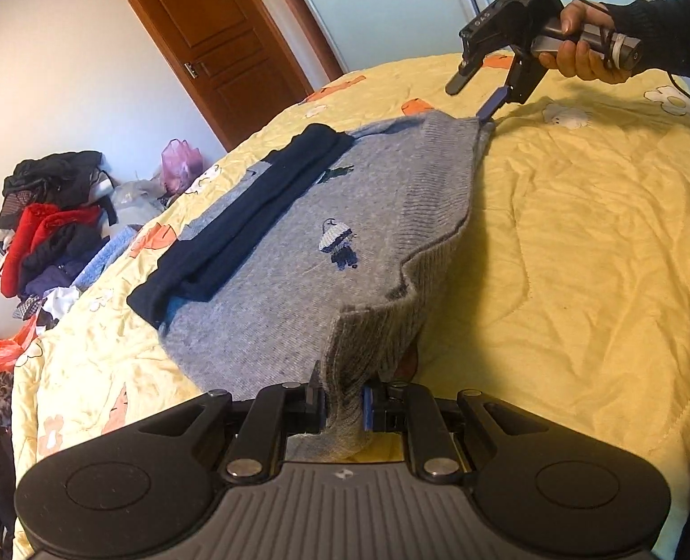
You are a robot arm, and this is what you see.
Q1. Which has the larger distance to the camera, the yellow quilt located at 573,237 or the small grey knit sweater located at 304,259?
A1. The small grey knit sweater.

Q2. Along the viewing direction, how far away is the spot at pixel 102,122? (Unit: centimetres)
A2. 171.2 cm.

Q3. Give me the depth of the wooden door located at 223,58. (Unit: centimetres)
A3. 210.1 cm.

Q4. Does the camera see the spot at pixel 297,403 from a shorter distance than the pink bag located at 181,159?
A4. Yep.

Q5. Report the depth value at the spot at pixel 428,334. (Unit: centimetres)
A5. 21.8 cm.

